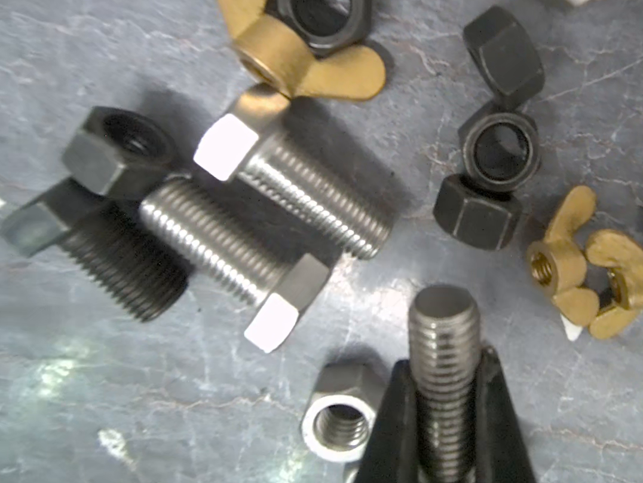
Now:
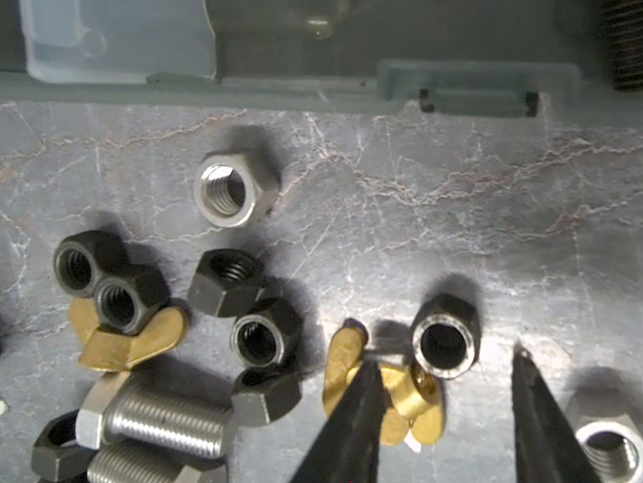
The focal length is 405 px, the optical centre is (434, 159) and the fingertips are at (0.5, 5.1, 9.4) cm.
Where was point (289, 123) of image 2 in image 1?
out of view
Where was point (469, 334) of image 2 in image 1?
out of view
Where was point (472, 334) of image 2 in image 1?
out of view
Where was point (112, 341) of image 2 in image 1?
[296, 46]
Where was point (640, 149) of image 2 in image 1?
out of view
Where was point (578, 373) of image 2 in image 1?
out of view
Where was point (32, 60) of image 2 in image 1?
out of view
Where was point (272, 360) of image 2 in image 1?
[506, 180]
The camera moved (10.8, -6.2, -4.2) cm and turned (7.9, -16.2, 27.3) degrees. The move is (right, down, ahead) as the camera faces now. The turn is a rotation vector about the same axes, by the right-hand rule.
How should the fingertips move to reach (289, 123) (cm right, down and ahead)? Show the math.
In image 1: out of view, so can't triangulate
Depth by eye ≈ 14.2 cm
Right of the camera = (x − centre x) × depth ÷ focal length = (289 − 434) × 14.2 ÷ 405 = -5.1 cm
Down from the camera = (y − centre y) × depth ÷ focal length = (123 − 159) × 14.2 ÷ 405 = -1.3 cm
From the fingertips = (right, down, depth) − fingertips = (-5.1, -1.3, 14.2) − (0.5, 5.1, 9.4) = (-5.6, -6.4, 4.8) cm
Would closing now pinch that exact spot? no
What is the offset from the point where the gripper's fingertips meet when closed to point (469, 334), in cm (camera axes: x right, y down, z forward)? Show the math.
In image 1: out of view, so can't triangulate
Depth by eye ≈ 12.6 cm
Right of the camera ≈ 1.1 cm
Down from the camera ≈ 5.1 cm
From the fingertips = (right, down, depth) − fingertips = (1.1, 5.1, 12.6) − (0.5, 5.1, 9.4) = (0.6, 0.0, 3.2) cm
Would closing now pinch that exact spot? no
